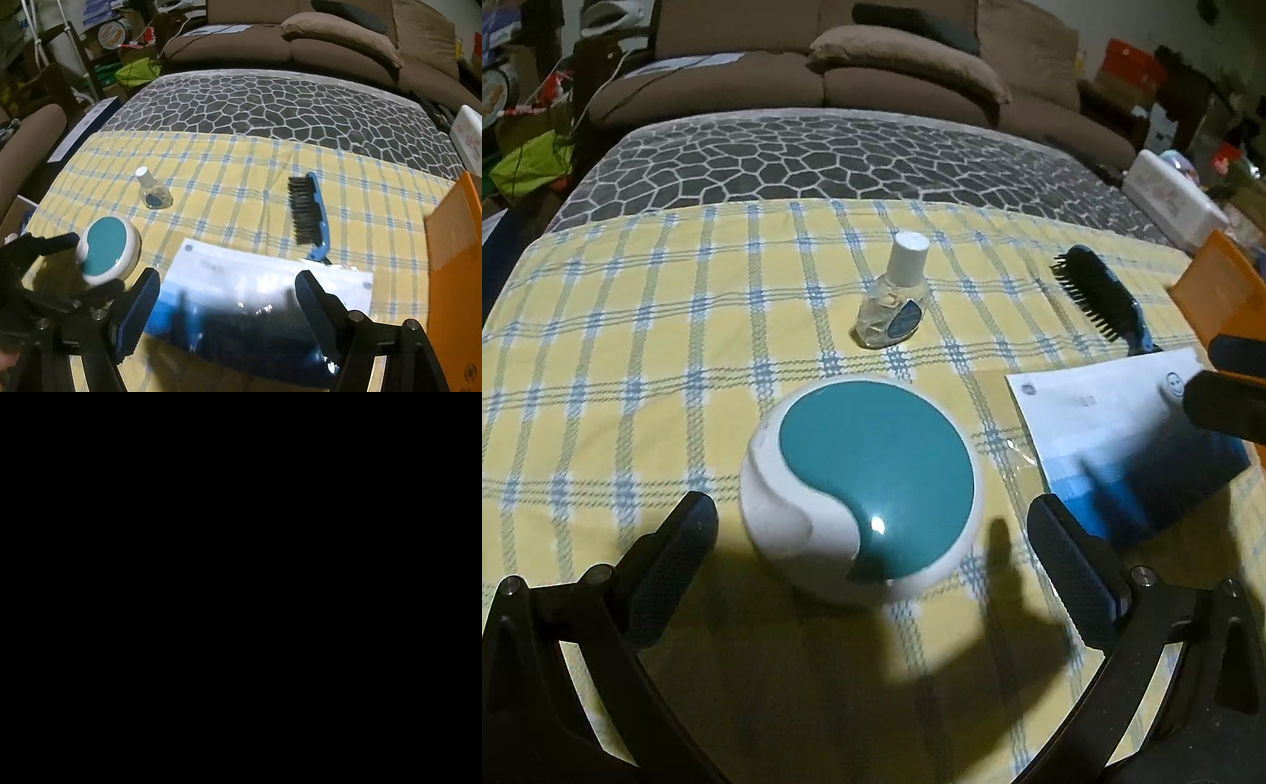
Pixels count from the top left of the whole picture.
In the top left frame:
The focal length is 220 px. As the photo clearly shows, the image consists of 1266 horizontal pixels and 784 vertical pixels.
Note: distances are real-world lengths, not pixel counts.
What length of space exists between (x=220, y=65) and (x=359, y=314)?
1.030 meters

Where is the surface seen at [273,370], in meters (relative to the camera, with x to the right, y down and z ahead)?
(0.026, 0.123, 0.117)

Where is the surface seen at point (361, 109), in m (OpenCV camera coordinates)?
(0.228, -0.166, 0.340)

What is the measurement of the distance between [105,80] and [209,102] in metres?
1.373

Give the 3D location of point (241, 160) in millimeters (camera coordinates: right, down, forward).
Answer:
(1, -43, 258)

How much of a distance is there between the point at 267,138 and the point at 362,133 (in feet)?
0.513

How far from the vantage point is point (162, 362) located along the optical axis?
0.127 m

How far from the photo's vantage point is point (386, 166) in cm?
24.5

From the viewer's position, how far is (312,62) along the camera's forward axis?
74.9 cm

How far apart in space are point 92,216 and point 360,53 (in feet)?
3.334

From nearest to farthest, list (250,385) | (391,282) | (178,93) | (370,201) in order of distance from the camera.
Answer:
1. (250,385)
2. (391,282)
3. (370,201)
4. (178,93)

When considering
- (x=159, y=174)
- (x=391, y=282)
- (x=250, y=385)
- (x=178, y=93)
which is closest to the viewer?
(x=250, y=385)

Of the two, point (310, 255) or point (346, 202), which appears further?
point (346, 202)

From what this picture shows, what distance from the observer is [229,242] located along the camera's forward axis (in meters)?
0.195

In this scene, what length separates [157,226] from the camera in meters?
0.211

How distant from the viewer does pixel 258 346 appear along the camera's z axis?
0.130 meters

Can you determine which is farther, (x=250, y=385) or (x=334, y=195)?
(x=334, y=195)

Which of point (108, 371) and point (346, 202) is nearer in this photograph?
point (108, 371)

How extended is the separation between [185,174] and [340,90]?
366mm

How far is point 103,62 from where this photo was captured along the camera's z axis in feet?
3.819

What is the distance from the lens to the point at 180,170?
260 mm

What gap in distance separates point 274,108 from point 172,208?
0.235 m

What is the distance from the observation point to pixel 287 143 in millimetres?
276
